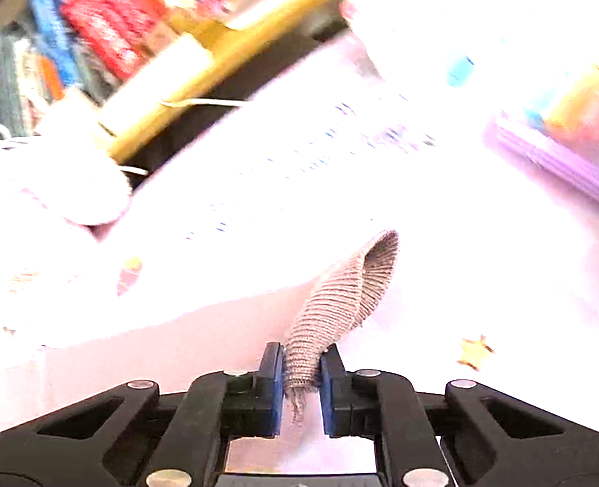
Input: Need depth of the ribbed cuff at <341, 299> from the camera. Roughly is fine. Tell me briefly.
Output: The range from the camera to the ribbed cuff at <341, 299> is 16 cm.
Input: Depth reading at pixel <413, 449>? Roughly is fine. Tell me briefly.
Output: The camera is separated from pixel <413, 449> by 6 cm.
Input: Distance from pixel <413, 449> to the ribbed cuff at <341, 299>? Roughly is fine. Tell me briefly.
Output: A string stretched from the ribbed cuff at <341, 299> to pixel <413, 449> would measure 9 cm.
